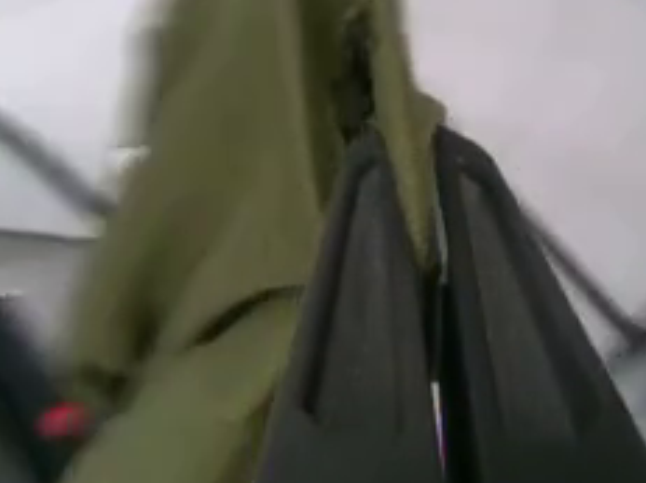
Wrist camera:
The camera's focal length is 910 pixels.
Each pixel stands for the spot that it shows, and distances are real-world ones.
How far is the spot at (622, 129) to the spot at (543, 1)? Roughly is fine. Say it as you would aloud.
Twenty-five centimetres.
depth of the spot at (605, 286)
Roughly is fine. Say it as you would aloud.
One hundred twenty-one centimetres.
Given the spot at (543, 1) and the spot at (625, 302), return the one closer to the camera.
The spot at (625, 302).
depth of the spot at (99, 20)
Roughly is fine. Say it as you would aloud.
One hundred twenty-six centimetres.
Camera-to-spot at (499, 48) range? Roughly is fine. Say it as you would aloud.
One hundred thirty-six centimetres.
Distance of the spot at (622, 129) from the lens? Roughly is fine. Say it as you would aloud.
One hundred thirty-three centimetres.
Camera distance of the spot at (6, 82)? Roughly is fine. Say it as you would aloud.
One hundred nineteen centimetres.
